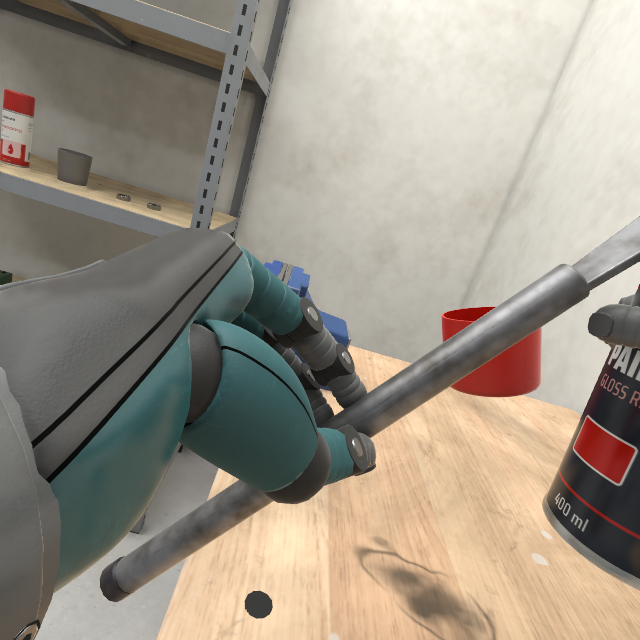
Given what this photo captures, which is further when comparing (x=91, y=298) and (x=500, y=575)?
(x=500, y=575)

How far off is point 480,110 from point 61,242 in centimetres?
147.5

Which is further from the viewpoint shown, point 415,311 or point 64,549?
point 415,311

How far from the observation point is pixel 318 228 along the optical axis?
1.471 meters

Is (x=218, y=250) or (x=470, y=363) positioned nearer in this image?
(x=218, y=250)

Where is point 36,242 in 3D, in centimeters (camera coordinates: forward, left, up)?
(149.1, 99.2, 27.1)

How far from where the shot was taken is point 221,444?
9.3 cm

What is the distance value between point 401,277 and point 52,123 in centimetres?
125.8

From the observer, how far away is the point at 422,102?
1349 mm

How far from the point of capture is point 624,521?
0.170m

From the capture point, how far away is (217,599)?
0.273 meters

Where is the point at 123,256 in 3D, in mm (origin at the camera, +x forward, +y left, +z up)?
(99, 46, 15)

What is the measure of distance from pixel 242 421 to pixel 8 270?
1.813 metres

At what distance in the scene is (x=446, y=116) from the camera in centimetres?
136.1

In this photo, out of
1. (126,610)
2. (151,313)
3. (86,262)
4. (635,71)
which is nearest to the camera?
(151,313)

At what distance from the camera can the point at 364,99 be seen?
4.420ft

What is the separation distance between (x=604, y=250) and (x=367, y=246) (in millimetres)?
1345

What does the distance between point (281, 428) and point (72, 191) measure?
1.131 metres

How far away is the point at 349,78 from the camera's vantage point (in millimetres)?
1329

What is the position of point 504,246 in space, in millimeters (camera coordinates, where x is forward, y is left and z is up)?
(1367, -592, 236)

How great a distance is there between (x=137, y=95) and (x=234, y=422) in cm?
155.7

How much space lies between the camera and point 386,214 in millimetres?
1456

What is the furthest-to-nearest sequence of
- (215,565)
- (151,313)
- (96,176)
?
(96,176)
(215,565)
(151,313)
